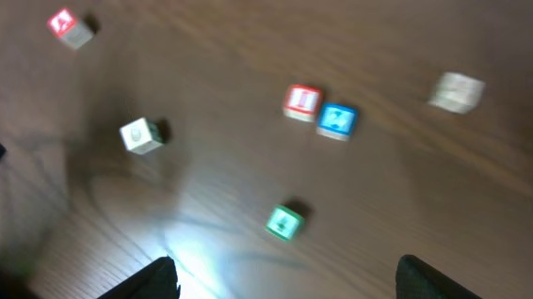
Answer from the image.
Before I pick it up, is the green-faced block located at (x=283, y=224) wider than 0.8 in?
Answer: Yes.
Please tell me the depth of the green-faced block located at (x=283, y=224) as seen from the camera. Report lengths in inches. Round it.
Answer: Around 13 in.
